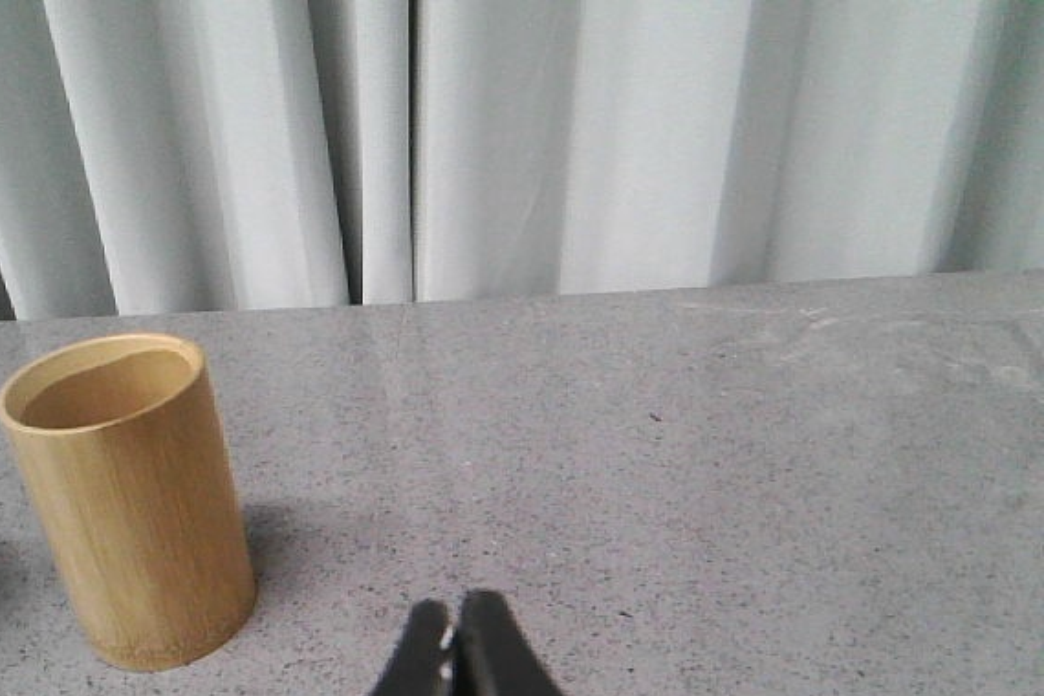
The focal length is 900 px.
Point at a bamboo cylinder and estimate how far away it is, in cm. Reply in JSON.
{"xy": [129, 493], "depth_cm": 35.0}
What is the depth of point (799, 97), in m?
0.676
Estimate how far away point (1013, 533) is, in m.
0.449
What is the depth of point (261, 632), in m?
0.418
